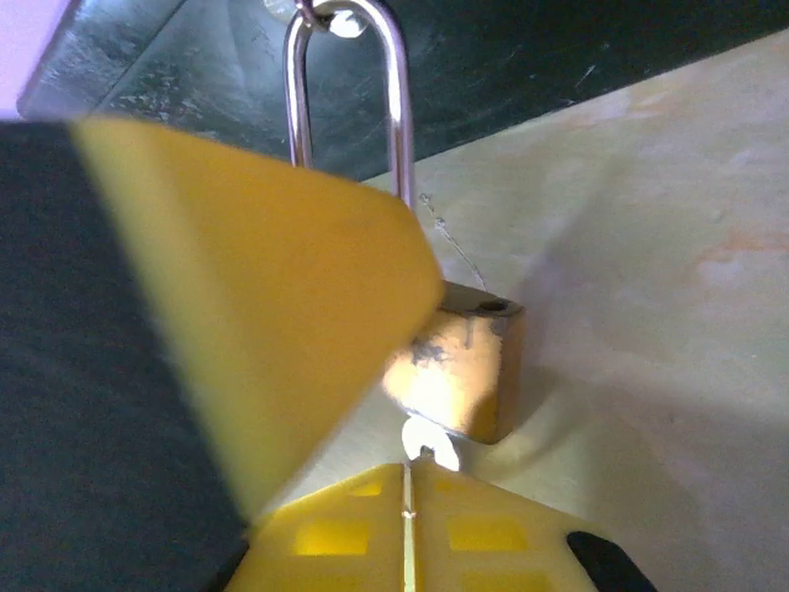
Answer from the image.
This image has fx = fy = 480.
How should I move — left/right, up/down — so the gripper aims at the padlock seen at 456,376 (cm)? Roughly is fine. Return JSON. Count right and down as positive.
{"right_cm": 1, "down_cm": -2}
